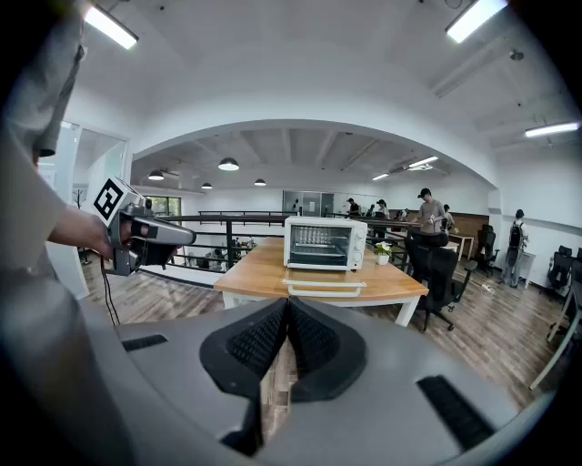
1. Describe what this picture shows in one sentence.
A wide-angle view past dark gripper jaws shows a white toaster oven on a wooden table in an open, loft-like office, with a hand holding a gripper device on the left and several people in the background.
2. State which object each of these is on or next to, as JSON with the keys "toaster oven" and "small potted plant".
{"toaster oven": "on the wooden table", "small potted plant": "on the wooden table, next to the toaster oven"}
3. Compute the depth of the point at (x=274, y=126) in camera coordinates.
1.508 meters
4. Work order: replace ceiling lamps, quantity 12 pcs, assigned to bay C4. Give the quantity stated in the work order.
12 pcs
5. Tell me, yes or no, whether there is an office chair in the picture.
Yes, there is a black office chair beside the table.
